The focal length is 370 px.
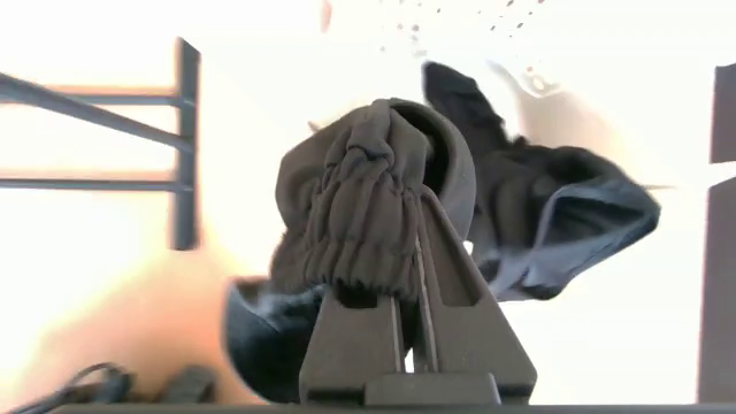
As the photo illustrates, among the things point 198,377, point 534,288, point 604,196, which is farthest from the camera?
point 198,377

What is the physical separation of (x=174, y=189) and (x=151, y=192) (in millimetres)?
60

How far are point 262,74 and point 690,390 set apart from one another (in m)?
1.05

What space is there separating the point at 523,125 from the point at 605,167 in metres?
0.29

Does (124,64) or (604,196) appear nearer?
(604,196)

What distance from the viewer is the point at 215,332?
2.389 feet

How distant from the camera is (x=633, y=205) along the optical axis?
37.5 centimetres

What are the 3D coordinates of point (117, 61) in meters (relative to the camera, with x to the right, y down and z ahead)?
(-0.501, -0.294, 0.749)

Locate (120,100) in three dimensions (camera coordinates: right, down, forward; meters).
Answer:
(-0.488, -0.211, 0.738)

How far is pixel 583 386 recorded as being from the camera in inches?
28.47

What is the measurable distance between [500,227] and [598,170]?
0.431 feet

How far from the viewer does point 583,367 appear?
724 mm

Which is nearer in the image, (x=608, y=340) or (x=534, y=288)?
(x=534, y=288)

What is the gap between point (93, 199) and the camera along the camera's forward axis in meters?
0.74

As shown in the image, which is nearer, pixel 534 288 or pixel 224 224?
pixel 534 288

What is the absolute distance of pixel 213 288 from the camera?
2.408 ft

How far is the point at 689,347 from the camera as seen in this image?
2.378 feet

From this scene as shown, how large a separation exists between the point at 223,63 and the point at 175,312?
0.50 meters

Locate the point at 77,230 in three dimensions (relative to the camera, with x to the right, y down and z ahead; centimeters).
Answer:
(-57.6, 4.9, 74.0)

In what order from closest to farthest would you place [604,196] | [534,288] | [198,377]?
1. [604,196]
2. [534,288]
3. [198,377]

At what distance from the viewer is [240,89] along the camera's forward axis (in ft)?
2.44

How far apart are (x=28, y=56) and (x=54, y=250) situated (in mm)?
391

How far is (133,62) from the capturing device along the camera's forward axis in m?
0.75
